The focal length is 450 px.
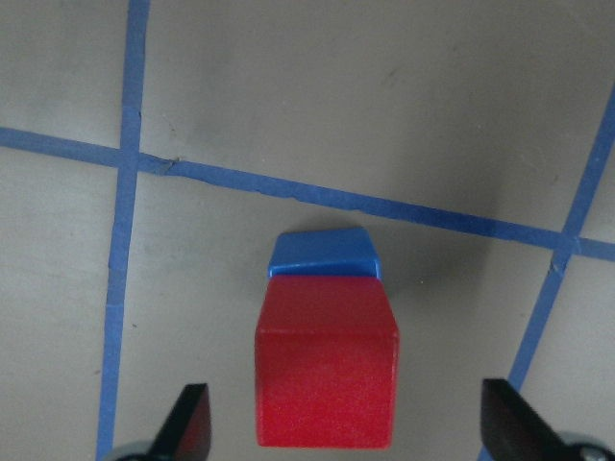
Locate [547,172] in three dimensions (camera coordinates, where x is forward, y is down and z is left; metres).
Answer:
(0.231, -0.030, -0.123)

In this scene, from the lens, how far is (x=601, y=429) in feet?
0.906

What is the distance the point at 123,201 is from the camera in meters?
0.237

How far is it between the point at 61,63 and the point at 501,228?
23.9cm

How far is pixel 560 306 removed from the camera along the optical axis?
252 millimetres

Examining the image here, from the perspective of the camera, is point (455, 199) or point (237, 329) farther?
point (237, 329)

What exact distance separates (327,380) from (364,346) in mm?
17

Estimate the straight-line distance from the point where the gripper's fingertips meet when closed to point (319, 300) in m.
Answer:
0.034

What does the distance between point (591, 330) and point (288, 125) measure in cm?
20.8

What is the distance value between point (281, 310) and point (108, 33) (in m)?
0.159

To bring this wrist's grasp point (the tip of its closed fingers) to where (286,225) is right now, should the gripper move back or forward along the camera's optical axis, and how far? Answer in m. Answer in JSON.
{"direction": "forward", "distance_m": 0.080}

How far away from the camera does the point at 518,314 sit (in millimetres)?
254

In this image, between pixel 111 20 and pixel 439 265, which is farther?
pixel 439 265

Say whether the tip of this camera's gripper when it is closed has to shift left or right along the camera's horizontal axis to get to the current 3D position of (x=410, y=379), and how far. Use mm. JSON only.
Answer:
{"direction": "right", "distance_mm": 49}

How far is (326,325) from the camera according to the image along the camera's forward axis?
15.3 cm

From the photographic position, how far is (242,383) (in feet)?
0.880

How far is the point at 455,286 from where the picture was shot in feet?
0.817

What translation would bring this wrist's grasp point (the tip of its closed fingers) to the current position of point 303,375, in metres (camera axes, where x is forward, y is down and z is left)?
(-0.010, -0.009, 0.014)

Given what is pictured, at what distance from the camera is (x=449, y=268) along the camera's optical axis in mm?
246

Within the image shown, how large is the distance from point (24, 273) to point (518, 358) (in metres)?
0.287

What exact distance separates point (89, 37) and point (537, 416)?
24.0 cm

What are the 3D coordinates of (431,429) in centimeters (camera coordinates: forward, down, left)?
(27.6, 12.3, -7.6)

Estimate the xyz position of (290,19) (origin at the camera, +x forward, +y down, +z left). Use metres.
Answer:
(0.212, -0.100, 0.009)

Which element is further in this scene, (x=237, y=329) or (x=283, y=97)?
(x=237, y=329)

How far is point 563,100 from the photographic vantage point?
22.1 cm
